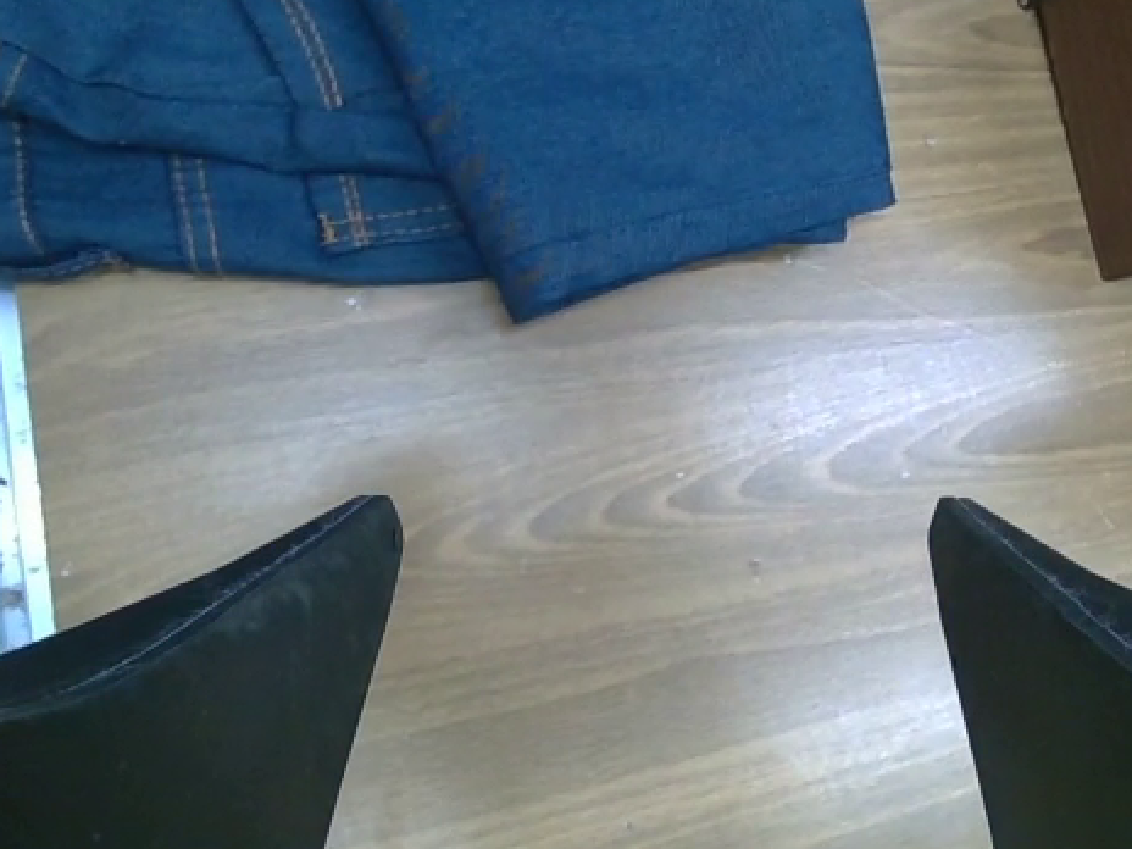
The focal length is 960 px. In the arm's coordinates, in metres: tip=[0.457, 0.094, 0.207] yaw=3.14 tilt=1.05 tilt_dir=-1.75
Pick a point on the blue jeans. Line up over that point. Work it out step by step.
Blue jeans: at (540, 47)
Going straight down, the gripper lands at: (519, 533)
Gap right in the picture ≈ -0.002 m
Gap up in the picture ≈ 0.153 m
Picture right, in the arm's axes = (cos(yaw), sin(yaw)) = (cos(3.14), sin(3.14)) = (-1.000, 0.002)
Picture up, in the arm's axes = (-sin(yaw), cos(yaw)) = (-0.002, -1.000)
Move = gap right · picture right + gap up · picture up = -0.002 · (-1.000, 0.002) + 0.153 · (-0.002, -1.000) = (0.002, -0.153) m
New position = tip + move = (0.457, 0.094) + (0.002, -0.153) = (0.459, -0.059) m
Distance to move = √(0.002² + (-0.153)²) = 0.153 m
Lined up already (within 0.02 m)? 0.153 ≥ 0.02, so no
